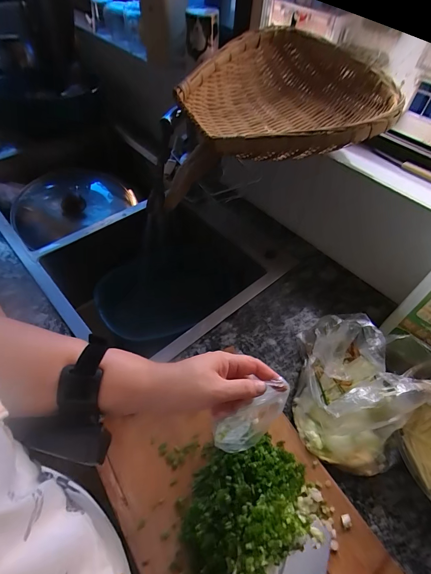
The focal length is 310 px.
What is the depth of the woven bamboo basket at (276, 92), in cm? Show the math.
Opposite edges: (191, 121), (386, 74)
Real size ≈ 37.9 cm
Size in pixels = √((386 − 191)² + (121 − 74)²) = 201 px
Depth = focal length × real size / size in pixels = 310 × 37.9 / 201 = 58.5 cm
